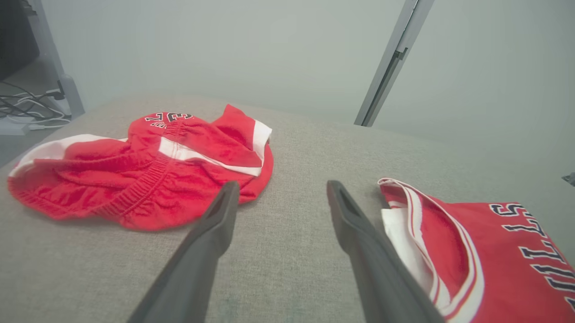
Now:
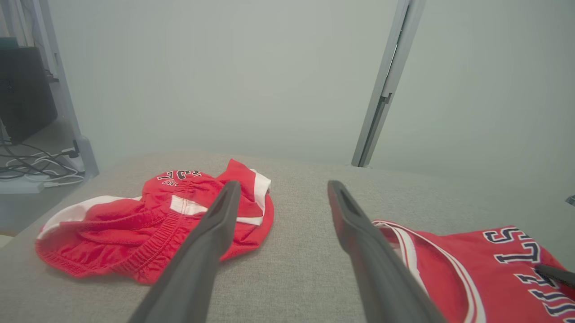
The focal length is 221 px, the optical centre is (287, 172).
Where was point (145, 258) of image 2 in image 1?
[130, 202]
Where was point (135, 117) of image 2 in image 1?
[122, 55]
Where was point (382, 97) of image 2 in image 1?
[396, 52]
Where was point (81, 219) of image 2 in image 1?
[60, 157]
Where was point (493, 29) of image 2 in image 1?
out of view
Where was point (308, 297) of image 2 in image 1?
[306, 251]
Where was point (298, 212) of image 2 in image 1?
[298, 166]
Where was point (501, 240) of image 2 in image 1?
[507, 214]
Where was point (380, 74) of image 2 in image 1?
[399, 24]
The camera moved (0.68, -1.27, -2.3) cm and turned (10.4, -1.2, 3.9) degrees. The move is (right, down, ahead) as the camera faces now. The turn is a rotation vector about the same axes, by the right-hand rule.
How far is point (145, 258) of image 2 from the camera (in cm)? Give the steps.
Match in image 1: (130, 202)
Lens distortion: small
Without the rotation = (130, 202) rotated by (-10.4, 1.2, -3.9) degrees = (134, 255)
Disparity in x = 134 − 145 = -11 px
Pixels from centre = 134 − 287 = -153 px
Depth = (focal length × move right − pixels from centre × move ahead) ÷ disparity = (221 × 0.68 − (-153) × (-2.3)) ÷ (-11) = (150.28 − 351.9) ÷ (-11) = -201.62 ÷ (-11) = 18.3 cm
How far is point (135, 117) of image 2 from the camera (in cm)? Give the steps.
Match in image 1: (122, 55)
Lens distortion: too large to triangulate
Estimated depth ≈ 69.2 cm
